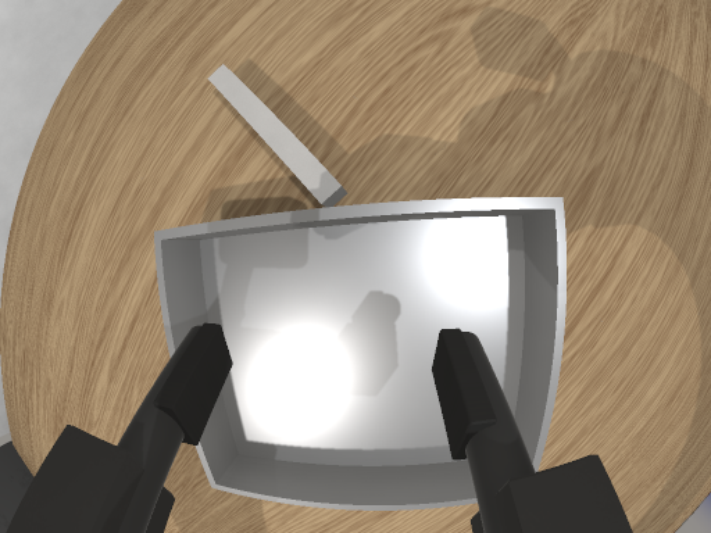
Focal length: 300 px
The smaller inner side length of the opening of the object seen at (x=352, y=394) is 0.160 metres.
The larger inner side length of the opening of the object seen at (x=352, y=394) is 0.197 metres.
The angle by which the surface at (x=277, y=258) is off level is 0°.
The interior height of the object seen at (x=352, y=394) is 0.038 metres.
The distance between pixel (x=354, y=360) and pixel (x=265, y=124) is 0.143 metres.
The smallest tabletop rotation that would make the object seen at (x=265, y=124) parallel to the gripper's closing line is 48°.
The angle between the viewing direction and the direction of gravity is 8°.
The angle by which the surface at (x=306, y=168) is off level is 0°.
